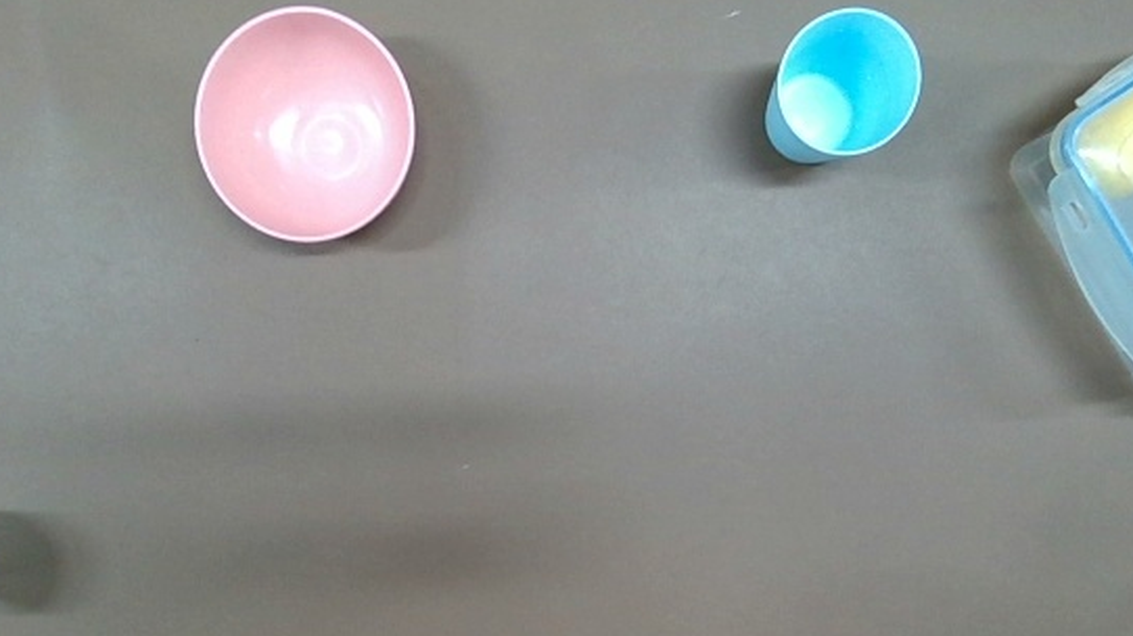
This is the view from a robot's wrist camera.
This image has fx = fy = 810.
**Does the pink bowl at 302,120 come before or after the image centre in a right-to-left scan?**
After.

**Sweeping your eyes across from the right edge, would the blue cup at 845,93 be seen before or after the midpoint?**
Before.

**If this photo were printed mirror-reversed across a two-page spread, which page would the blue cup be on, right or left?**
Left.

